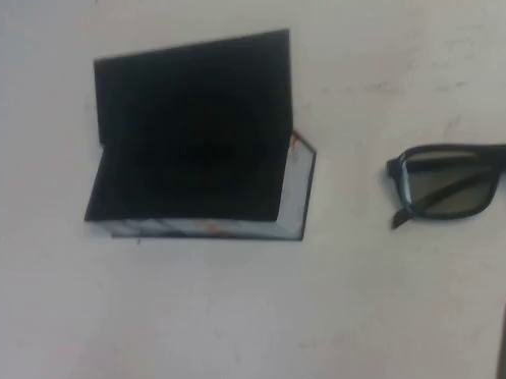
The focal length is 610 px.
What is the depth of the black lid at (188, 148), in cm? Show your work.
True span: about 12.3 cm
Edge pixels: (188, 46), (188, 217)
Apparent span = 217 - 46 = 171 px
Depth = focal length * true span / apparent span = 610 * 12.3 / 171 = 43.9 cm
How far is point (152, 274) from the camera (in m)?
0.45
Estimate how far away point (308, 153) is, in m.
0.41
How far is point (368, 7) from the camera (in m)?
0.45
